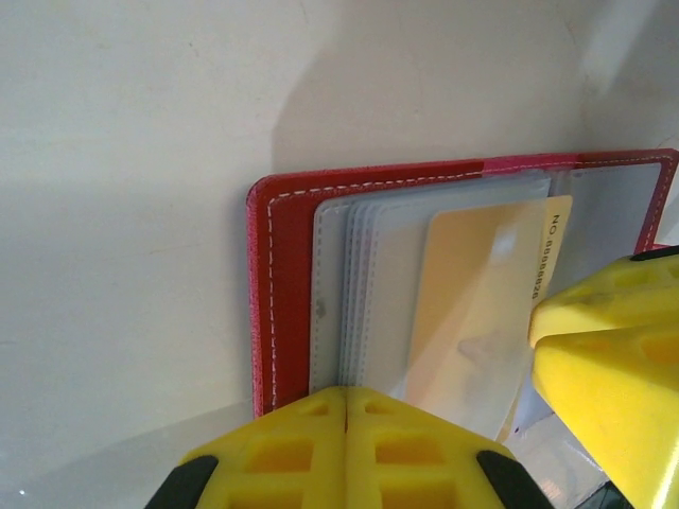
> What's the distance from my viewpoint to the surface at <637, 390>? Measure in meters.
0.082
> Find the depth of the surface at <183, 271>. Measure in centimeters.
7.2
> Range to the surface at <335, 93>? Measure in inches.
3.0
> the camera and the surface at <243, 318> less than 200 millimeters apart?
yes
